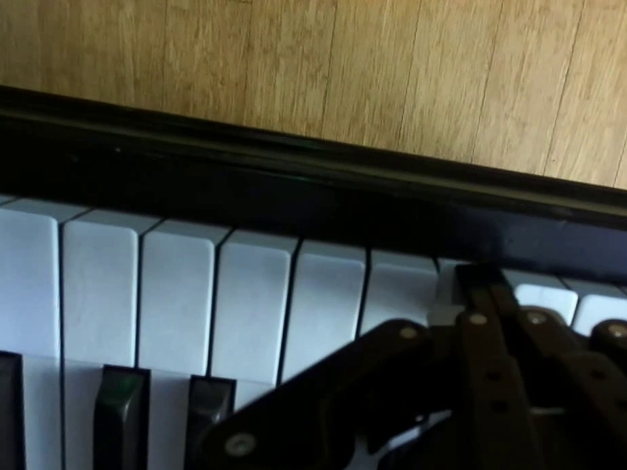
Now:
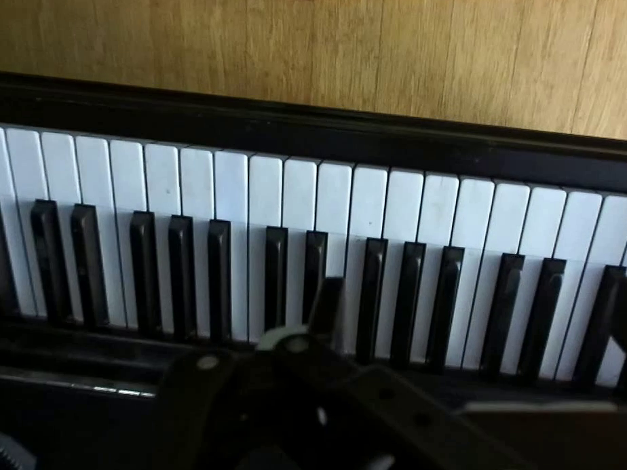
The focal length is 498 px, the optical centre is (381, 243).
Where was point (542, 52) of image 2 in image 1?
[515, 85]
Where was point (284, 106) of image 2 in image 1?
[169, 120]
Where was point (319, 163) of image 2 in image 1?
[222, 239]
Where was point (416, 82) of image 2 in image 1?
[371, 108]
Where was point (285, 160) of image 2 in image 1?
[147, 230]
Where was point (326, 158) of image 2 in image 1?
[240, 226]
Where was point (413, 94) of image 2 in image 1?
[367, 122]
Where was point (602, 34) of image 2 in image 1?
[580, 70]
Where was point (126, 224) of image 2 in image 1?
out of view
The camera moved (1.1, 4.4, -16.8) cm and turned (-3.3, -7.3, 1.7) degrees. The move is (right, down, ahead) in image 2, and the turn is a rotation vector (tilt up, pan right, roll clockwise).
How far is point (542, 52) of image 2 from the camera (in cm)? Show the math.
Match in image 1: (515, 85)
Lens distortion: small
With the camera's turn undone = (515, 85) rotated by (3.3, 7.3, -1.7) degrees = (584, 40)
Shift in x = 584 - 542 = 42 px
Pixels from centre = 584 - 381 = 203 px
Depth = (focal length × move right - pixels from centre × move ahead) / shift = (498 × 1.1 - 203 × (-16.8)) / 42 = (547.8 - (-3410.4)) / 42 = 3958.2 / 42 = 94.2 cm
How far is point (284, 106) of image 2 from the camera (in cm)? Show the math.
Match in image 1: (169, 120)
Lens distortion: small
With the camera's turn undone = (169, 120) rotated by (3.3, 7.3, -1.7) degrees = (234, 101)
Shift in x = 234 - 284 = -50 px
Pixels from centre = 234 - 381 = -147 px
Depth = (focal length × move right - pixels from centre × move ahead) / shift = (498 × 1.1 - (-147) × (-16.8)) / (-50) = (547.8 - 2469.6) / (-50) = -1921.8 / (-50) = 38.4 cm
